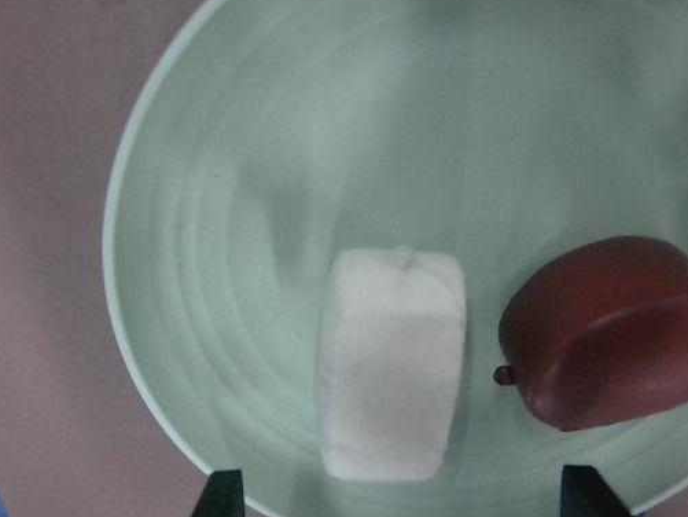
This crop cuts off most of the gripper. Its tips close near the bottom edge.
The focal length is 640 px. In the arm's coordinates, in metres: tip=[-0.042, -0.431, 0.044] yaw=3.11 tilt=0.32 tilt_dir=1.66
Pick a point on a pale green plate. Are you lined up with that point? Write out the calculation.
Pale green plate: at (500, 103)
Where the gripper would land: (395, 470)
Offset right in the image: about 0.031 m
Offset up in the image: about 0.087 m
Image right, in the arm's axes = (cos(yaw), sin(yaw)) = (cos(3.11), sin(3.11)) = (-1.000, 0.032)
Image up, in the arm's axes = (-sin(yaw), cos(yaw)) = (-0.032, -1.000)
Move = offset right * image right + offset up * image up = 0.031 * (-1.000, 0.032) + 0.087 * (-0.032, -1.000) = (-0.034, -0.086) m
Goal = tip + move = (-0.042, -0.431) + (-0.034, -0.086) = (-0.076, -0.517) m
Distance to move = sqrt((-0.034)^2 + (-0.086)^2) = 0.092 m
Lined up (within 0.02 m)? 0.092 >= 0.02, so no
